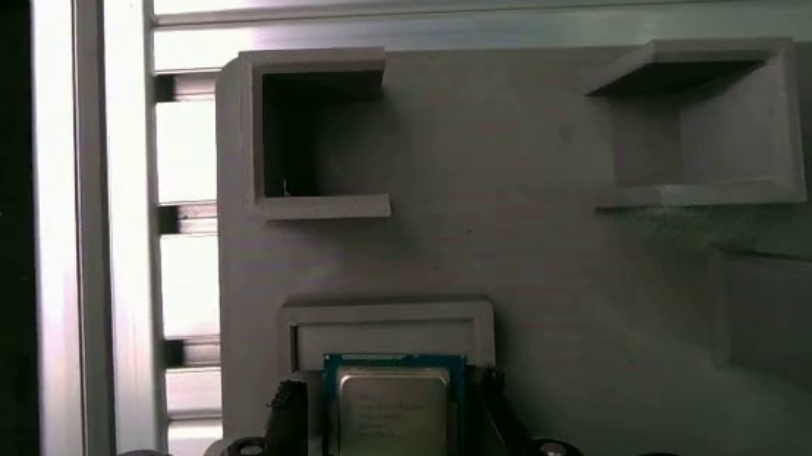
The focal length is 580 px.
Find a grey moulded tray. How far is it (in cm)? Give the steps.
Pixel: (705, 134)
Opposite edges: (611, 126), (797, 119)
Span in the image = √((797 - 611)² + (126 - 119)²) = 186 px
Real span ≈ 4.7 cm
Depth = focal length × real span / span in the image = 580 × 4.7 / 186 = 14.7 cm
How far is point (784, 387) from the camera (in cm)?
16.6
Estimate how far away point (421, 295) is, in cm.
16.8
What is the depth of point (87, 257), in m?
0.176
